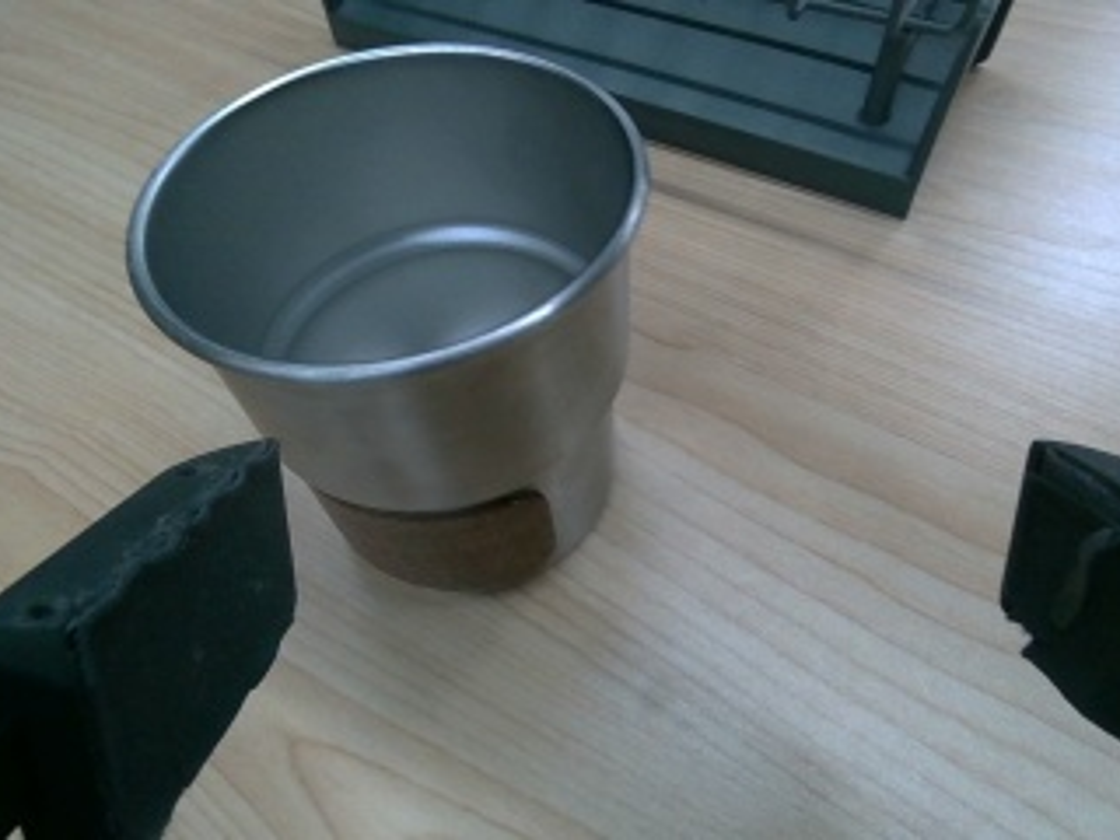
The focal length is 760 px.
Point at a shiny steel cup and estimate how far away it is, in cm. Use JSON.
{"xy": [386, 218], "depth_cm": 16.1}
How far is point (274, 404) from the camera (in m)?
0.102
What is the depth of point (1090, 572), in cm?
7.4
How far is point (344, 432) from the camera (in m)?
0.105
